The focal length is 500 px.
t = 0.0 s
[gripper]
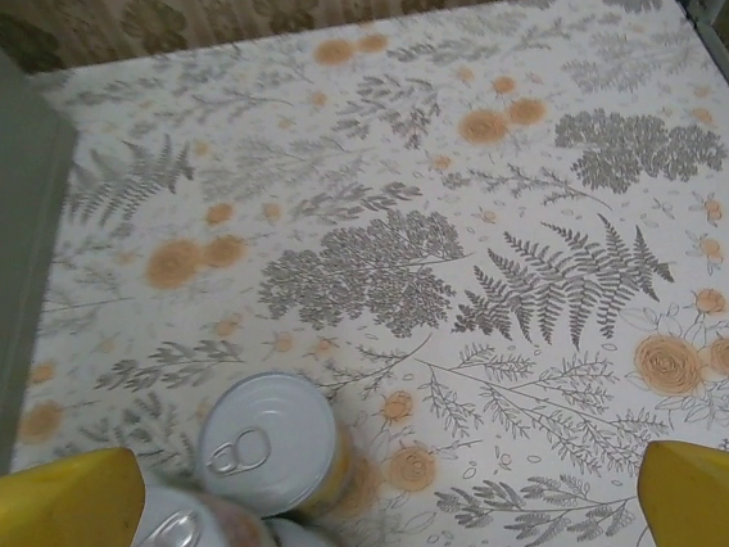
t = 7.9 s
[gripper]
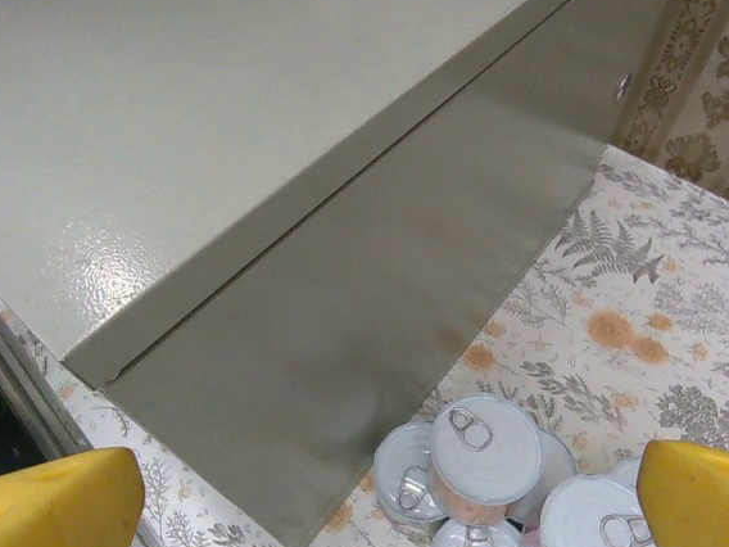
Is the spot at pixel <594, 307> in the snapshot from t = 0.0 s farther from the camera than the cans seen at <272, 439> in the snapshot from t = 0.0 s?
Yes
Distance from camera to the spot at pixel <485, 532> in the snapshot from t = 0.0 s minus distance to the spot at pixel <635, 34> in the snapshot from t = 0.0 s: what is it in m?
-0.180 m
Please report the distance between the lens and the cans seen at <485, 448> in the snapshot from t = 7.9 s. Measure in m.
0.325 m
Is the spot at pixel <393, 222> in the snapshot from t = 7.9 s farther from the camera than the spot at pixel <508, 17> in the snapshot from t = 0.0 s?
No
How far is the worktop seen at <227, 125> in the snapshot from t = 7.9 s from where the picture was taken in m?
0.178 m
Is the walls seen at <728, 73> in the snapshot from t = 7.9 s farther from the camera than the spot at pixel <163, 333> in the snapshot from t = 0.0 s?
Yes
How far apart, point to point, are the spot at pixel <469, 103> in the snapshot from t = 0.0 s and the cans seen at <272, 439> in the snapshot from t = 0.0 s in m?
0.334 m
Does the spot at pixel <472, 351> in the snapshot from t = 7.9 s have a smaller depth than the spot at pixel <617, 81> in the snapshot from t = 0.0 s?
No
